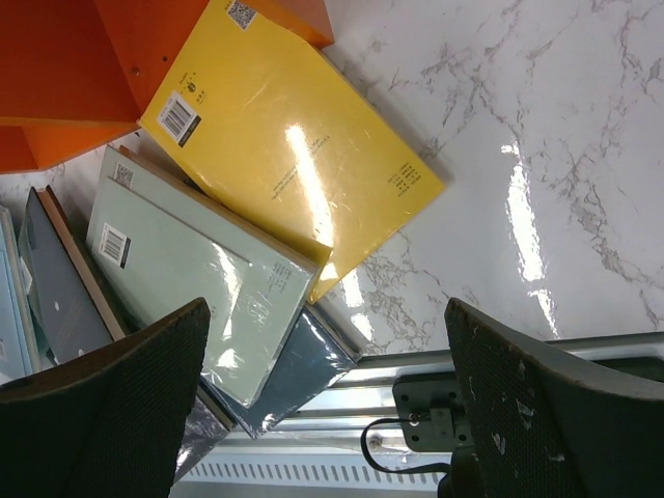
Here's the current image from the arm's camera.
How far apart, point to point, are the pale grey-green book at pixel (x=197, y=280) and point (x=505, y=463), in centimetres? Leave out the unit. Write "missing" for anything that's not in the picture.

28.9

Any yellow book in view? (Y/N)

Y

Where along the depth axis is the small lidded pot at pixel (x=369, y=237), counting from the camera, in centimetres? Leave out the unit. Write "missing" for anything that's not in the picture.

missing

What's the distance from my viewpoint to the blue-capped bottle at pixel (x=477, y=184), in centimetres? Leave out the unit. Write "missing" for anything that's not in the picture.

missing

